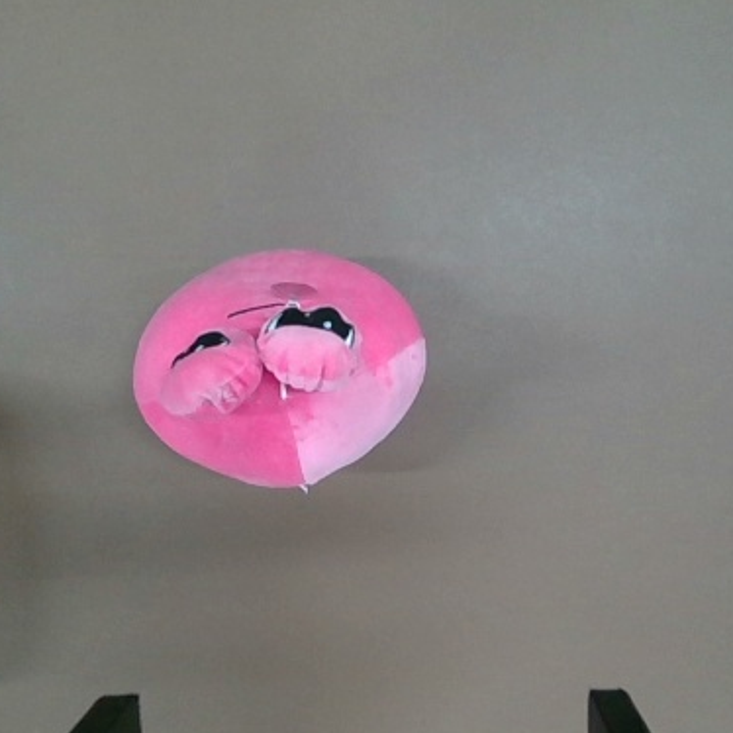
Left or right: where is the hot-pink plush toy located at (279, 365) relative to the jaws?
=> left
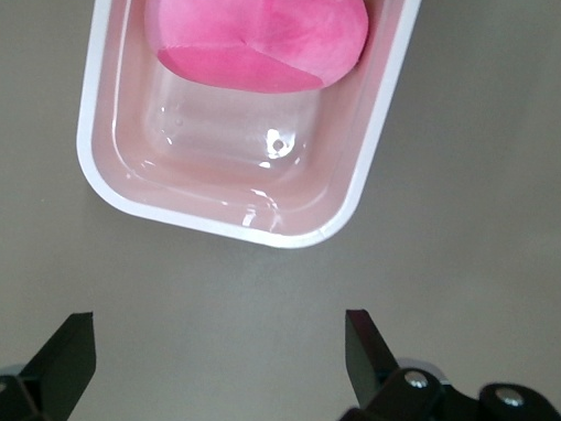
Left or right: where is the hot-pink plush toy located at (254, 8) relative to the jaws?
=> right
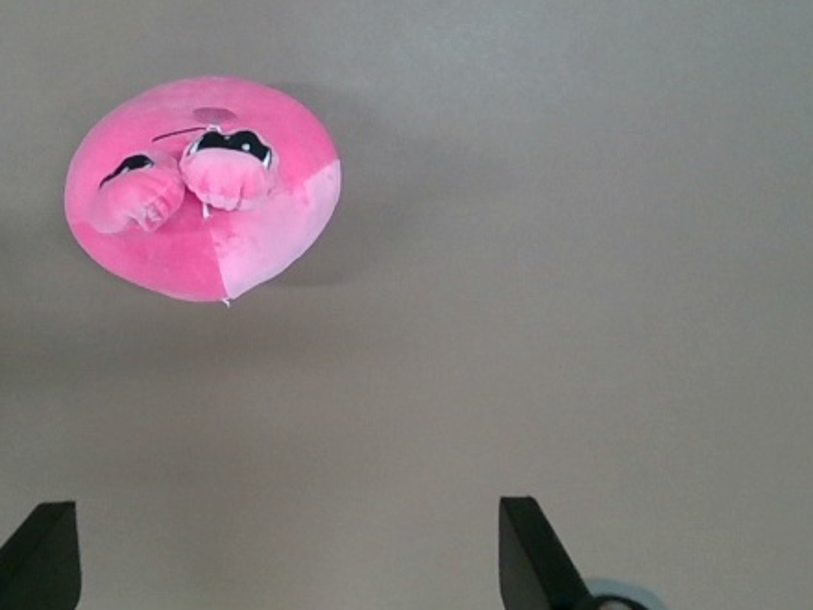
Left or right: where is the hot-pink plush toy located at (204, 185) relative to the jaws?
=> left
